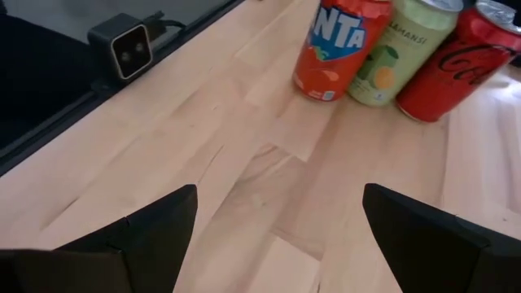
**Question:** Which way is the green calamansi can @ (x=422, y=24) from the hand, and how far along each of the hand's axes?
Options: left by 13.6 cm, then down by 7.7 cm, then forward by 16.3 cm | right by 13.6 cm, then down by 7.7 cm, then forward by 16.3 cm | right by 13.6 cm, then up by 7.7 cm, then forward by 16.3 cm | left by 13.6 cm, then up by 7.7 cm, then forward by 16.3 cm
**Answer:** right by 13.6 cm, then up by 7.7 cm, then forward by 16.3 cm

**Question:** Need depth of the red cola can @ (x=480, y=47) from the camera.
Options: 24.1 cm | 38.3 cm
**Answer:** 24.1 cm

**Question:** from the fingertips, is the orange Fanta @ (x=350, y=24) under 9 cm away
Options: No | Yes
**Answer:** No

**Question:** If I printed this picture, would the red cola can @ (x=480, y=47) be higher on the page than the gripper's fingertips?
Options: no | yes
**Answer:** yes

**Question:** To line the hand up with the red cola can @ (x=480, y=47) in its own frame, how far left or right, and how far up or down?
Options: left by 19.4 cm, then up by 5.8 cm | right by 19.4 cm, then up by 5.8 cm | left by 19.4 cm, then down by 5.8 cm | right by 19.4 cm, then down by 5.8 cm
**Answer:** right by 19.4 cm, then up by 5.8 cm

